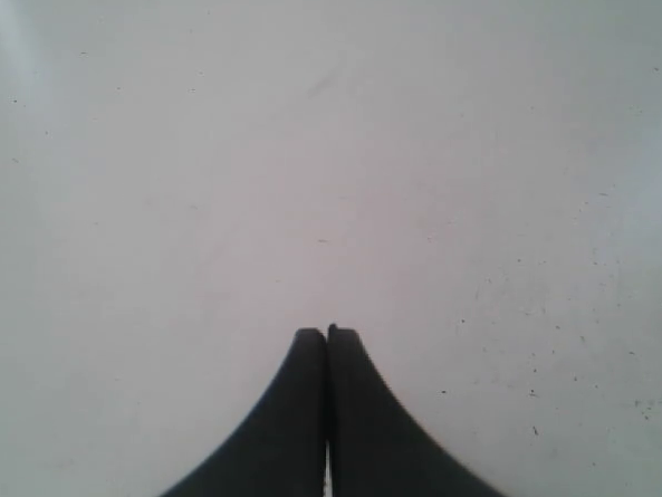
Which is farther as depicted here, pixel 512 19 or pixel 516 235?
pixel 512 19

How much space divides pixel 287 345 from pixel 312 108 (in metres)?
0.202

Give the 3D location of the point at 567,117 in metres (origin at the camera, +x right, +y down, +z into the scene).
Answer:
(0.174, -0.097, 0.408)

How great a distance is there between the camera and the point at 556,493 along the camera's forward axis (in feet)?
0.743

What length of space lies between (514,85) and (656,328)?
0.229 m

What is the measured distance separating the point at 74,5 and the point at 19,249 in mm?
303

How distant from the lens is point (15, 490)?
0.694 ft

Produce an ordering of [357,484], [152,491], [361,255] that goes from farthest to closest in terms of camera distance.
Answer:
[361,255]
[152,491]
[357,484]

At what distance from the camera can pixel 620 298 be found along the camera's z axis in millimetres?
296

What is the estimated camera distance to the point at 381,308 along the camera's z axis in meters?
0.280

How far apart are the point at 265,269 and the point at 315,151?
0.107 m

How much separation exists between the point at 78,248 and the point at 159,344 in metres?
0.079

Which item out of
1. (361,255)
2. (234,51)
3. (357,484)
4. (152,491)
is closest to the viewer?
(357,484)

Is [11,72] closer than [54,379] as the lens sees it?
No

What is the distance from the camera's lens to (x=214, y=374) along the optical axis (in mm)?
250

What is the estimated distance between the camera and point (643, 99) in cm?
43.0

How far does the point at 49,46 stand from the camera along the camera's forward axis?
0.436 metres

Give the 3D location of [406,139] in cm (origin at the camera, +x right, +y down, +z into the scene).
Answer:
(5.3, -7.6, 38.0)

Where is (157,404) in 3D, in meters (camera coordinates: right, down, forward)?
(-0.074, 0.067, 0.238)

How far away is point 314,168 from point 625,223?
19.1 centimetres

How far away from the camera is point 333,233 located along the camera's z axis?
1.027 ft

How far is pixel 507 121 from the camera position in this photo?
40.2 centimetres
